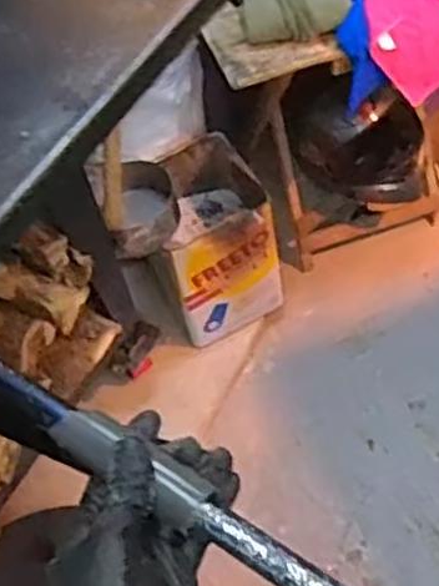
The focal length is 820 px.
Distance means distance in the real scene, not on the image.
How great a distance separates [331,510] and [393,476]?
14.2 centimetres

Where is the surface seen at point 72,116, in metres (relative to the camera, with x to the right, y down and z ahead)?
(-0.115, -0.140, 0.641)

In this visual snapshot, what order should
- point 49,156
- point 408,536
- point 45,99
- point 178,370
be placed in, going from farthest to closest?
1. point 178,370
2. point 408,536
3. point 45,99
4. point 49,156

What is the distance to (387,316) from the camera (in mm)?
1819

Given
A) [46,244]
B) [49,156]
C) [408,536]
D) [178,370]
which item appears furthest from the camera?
[178,370]

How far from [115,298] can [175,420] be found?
0.371 m

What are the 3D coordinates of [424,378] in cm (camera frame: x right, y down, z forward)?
(43.8, 18.1, 173.7)

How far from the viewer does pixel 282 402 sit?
1718 mm

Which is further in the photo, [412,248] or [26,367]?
[412,248]

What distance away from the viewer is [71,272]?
51.70 inches

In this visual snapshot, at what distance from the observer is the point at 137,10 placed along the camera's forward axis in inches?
28.07

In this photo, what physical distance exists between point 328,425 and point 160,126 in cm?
69.8

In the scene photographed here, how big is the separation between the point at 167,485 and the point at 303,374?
1313 millimetres

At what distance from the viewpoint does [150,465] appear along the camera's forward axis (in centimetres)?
44.1

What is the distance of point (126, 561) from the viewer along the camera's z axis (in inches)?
15.87

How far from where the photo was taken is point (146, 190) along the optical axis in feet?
4.752

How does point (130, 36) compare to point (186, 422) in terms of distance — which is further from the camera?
point (186, 422)

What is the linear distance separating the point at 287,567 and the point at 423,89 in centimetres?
118.1

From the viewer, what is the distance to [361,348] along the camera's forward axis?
1.776m

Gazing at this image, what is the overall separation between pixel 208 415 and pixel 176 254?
16.81 inches

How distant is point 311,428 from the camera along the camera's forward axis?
1.688 metres

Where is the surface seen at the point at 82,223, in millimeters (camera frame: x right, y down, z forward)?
(-230, -119, 1392)

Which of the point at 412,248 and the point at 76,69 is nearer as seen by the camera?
the point at 76,69
